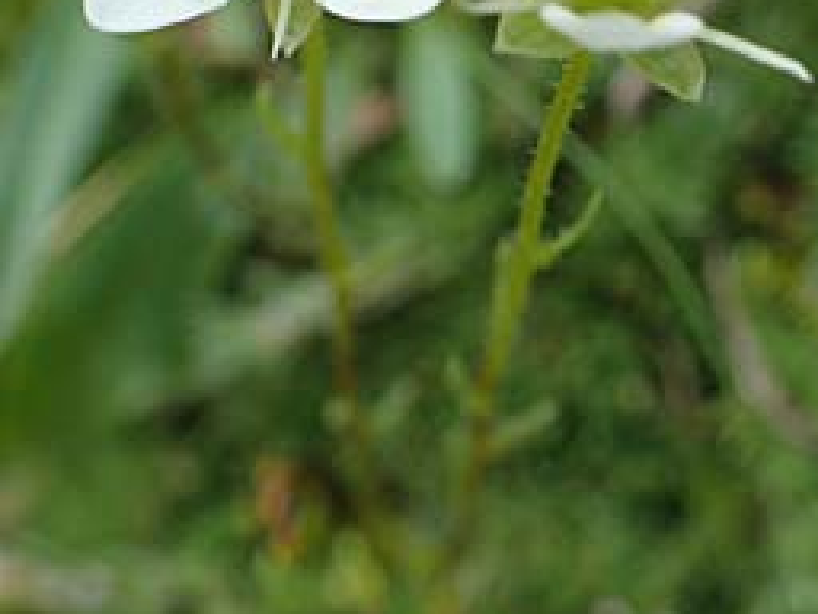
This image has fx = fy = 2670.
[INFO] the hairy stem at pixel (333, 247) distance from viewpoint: 9 centimetres
